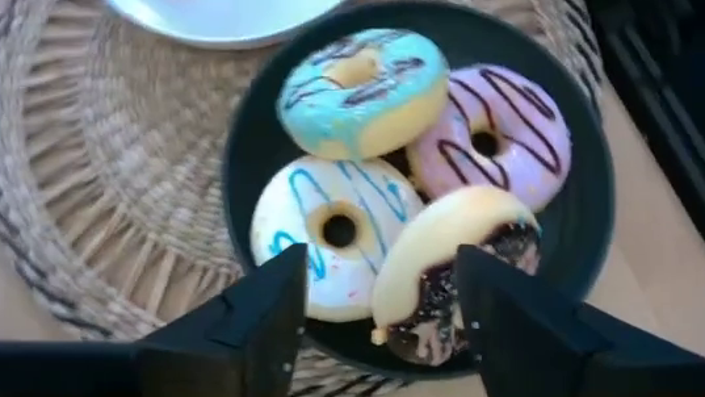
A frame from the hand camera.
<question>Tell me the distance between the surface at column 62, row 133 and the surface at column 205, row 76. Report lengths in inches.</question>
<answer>approx. 3.6 in</answer>
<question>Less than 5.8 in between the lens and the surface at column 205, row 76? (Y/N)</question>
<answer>N</answer>
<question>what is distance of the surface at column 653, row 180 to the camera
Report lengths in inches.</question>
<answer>approx. 10.5 in</answer>
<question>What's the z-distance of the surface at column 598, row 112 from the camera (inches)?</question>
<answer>approx. 10.6 in</answer>
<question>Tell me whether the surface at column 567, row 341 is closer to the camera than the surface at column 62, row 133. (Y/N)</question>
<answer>Y</answer>
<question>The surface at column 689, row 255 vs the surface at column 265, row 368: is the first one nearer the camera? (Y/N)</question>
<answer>N</answer>
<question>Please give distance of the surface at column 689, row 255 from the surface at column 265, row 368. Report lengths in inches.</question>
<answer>approx. 11.1 in</answer>
